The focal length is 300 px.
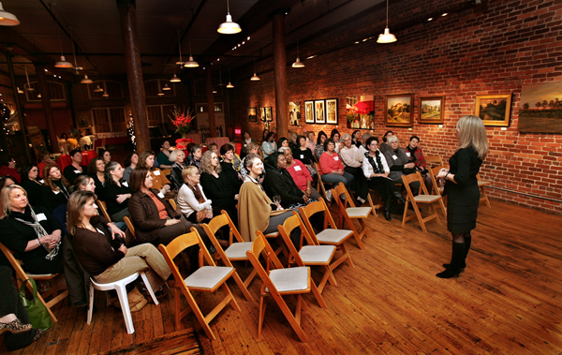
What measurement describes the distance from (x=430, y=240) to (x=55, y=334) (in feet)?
15.0

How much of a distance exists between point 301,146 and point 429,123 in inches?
119

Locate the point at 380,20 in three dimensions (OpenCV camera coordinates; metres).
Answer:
(2.58, -4.08, 7.85)

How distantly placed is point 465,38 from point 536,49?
1268 mm

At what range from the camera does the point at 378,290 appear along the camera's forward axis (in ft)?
10.6

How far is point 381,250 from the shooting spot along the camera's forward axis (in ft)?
13.5

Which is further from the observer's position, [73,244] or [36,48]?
[36,48]

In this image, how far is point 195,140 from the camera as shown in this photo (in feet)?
49.1

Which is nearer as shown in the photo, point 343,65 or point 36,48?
point 343,65

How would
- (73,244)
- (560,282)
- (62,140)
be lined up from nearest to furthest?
1. (73,244)
2. (560,282)
3. (62,140)

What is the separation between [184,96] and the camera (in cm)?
2169

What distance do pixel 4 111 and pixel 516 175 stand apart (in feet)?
41.4

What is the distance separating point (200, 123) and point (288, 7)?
53.4 feet

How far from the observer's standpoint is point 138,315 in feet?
10.1

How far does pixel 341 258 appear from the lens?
3.61 meters

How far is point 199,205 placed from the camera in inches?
154

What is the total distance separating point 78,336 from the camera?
9.19 ft

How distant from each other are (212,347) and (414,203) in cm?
358

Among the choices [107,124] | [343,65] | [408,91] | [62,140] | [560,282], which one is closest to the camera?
[560,282]

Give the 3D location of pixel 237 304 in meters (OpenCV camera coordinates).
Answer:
(-0.44, 1.29, 3.07)

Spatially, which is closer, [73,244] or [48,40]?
[73,244]

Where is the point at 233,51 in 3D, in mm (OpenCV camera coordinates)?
(-2232, -5966, 14289)

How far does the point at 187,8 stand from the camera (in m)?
8.31
